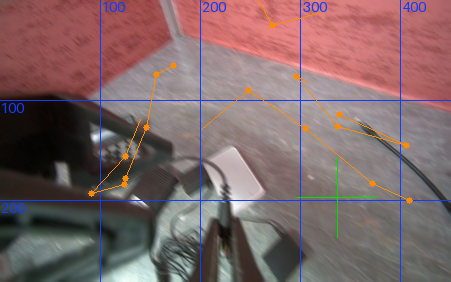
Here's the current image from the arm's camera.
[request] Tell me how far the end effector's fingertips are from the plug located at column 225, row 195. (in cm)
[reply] 1.8 centimetres
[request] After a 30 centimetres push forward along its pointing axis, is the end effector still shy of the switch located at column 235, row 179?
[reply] Nope
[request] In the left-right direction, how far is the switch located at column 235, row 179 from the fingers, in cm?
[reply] Right: 2.5 centimetres
